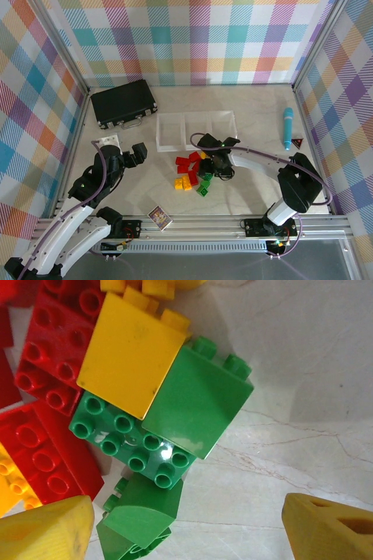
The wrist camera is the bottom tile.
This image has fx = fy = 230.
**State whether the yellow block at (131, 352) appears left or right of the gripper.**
Left for the yellow block at (131, 352).

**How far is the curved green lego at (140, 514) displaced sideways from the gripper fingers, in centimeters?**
From here, 2.4 centimeters left.

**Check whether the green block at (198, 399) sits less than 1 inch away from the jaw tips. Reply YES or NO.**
NO.

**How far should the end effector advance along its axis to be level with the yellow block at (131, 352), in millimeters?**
About 21 millimeters along the axis.

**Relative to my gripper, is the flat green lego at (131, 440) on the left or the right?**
I'd say left.

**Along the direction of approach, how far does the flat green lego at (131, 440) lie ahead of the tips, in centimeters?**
3.2 centimeters from the fingertips.

